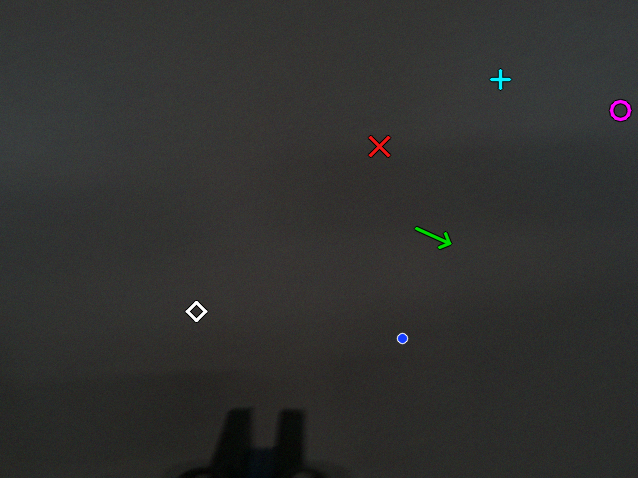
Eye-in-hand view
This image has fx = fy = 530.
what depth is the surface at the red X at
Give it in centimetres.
~18.7 centimetres
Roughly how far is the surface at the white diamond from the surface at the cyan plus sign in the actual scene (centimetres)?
~13.5 centimetres
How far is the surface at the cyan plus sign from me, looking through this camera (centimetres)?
~18.5 centimetres
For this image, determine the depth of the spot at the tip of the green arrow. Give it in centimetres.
~19.3 centimetres
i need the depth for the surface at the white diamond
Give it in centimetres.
~19.4 centimetres
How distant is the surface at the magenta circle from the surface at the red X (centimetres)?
~8.4 centimetres
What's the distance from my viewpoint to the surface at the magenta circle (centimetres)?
~18.8 centimetres
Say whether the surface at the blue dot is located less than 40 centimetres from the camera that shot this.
yes
